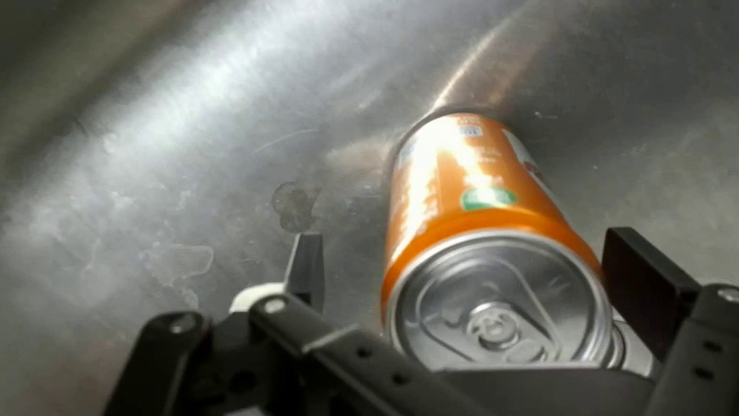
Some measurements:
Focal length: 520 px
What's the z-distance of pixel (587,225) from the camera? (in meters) about 0.231 m
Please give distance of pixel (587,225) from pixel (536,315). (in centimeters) about 11.4 cm
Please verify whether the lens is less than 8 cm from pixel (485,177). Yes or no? no
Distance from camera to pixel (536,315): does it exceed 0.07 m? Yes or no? yes
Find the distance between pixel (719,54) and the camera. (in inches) about 7.7 in
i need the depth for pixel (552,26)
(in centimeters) about 19.7 cm
